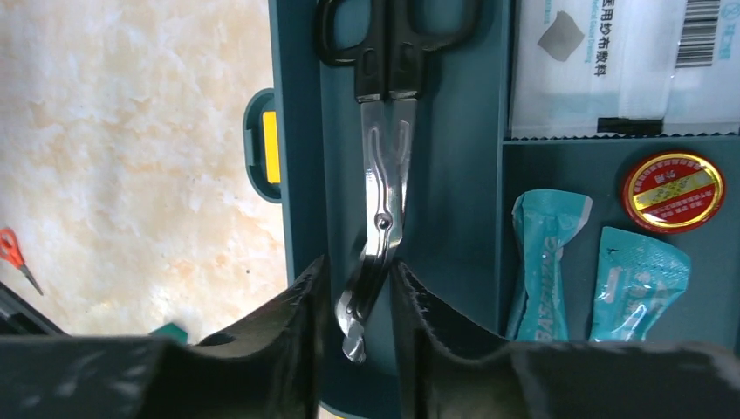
What depth does the camera see the small round red tin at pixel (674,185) at?
=> Approx. 11.2 centimeters
Do you know how far the fingertips are from the black scissors?
=> Approx. 7.8 centimeters
In this wrist-cam shot, is the small round red tin on the left or the right side of the fingers?
=> Right
